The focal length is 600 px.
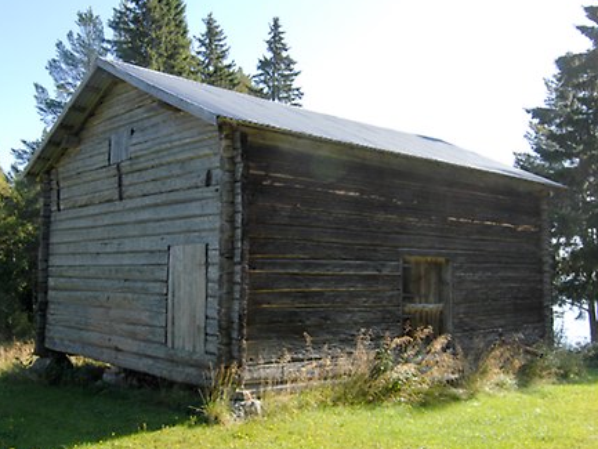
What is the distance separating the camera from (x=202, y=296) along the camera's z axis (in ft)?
32.1

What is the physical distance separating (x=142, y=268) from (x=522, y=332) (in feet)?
30.6

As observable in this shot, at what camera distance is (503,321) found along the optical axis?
14408mm

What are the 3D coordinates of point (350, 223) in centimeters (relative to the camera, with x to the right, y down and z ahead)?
(93, -2, 1117)

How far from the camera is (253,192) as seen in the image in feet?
32.1

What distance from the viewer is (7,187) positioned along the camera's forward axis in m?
28.4

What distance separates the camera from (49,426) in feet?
28.9

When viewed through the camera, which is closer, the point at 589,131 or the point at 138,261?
the point at 138,261

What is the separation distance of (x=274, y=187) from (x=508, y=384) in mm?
6347

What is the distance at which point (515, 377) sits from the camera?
1312 centimetres

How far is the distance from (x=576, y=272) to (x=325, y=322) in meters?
15.4

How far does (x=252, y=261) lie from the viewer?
9.65 metres

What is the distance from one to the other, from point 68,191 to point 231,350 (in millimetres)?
6733

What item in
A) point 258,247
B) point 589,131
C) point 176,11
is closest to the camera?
point 258,247

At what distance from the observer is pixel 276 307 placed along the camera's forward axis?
989cm

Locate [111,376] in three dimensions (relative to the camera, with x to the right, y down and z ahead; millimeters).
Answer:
(-3809, 3079, 11917)

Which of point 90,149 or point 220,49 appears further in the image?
point 220,49

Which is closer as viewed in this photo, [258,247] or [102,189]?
[258,247]

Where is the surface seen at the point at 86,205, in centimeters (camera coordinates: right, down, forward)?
(-471, -43, 1311)

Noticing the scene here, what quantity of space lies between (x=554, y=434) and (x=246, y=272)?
4.94 meters

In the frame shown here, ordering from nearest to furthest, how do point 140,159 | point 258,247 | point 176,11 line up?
point 258,247 < point 140,159 < point 176,11

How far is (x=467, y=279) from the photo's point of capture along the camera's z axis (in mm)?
13549

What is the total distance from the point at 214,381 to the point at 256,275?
179 centimetres
